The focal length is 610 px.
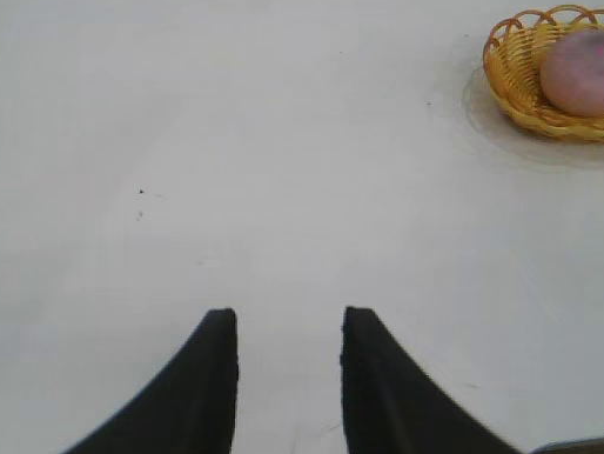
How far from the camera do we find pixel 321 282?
39.2 centimetres

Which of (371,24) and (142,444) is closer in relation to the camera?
(142,444)

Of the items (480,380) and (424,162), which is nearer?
(480,380)

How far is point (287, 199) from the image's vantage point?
0.43 metres

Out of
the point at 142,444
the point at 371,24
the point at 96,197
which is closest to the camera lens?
the point at 142,444

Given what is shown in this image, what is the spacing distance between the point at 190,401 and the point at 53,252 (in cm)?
36.0

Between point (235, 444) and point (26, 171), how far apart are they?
0.859ft

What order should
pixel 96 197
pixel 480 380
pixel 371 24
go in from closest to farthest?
pixel 480 380 → pixel 96 197 → pixel 371 24

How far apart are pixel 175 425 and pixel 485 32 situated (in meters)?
0.53

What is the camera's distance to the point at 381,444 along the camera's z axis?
0.282 ft

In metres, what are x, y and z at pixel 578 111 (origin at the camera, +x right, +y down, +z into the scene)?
(0.204, -0.085, 0.452)

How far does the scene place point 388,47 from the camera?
0.53 m

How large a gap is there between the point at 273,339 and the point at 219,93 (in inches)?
8.84

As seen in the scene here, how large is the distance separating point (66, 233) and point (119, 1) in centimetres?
26.7

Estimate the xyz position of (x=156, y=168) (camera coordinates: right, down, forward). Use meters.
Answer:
(-0.109, -0.044, 0.452)

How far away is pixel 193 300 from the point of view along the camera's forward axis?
0.39 m

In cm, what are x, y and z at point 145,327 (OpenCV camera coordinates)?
(-9.8, 6.2, 37.8)

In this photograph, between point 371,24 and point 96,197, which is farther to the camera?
point 371,24

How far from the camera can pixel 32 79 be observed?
51.2 centimetres

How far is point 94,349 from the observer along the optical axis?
370mm

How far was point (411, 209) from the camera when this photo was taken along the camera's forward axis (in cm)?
42.5

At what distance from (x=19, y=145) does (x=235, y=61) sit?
0.19 metres

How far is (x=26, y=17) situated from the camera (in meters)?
0.56
